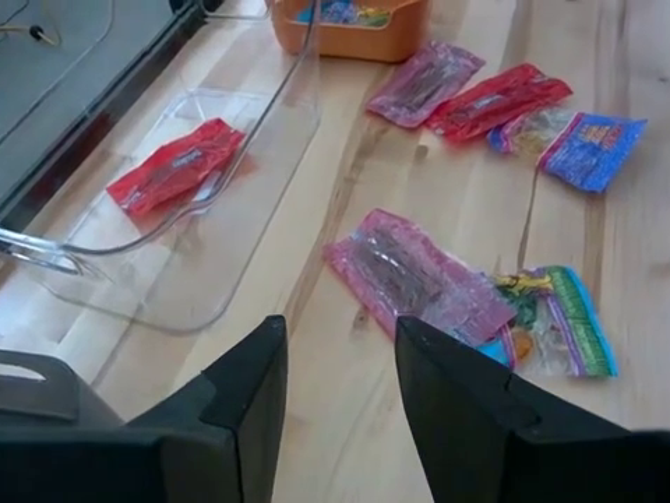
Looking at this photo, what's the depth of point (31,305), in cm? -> About 29.7 cm
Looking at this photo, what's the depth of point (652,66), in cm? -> About 38.5 cm
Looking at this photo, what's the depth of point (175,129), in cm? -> About 39.0 cm
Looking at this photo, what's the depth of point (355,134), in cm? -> About 36.8 cm
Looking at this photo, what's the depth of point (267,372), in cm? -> About 7.6 cm
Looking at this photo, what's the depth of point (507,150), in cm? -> About 34.2 cm
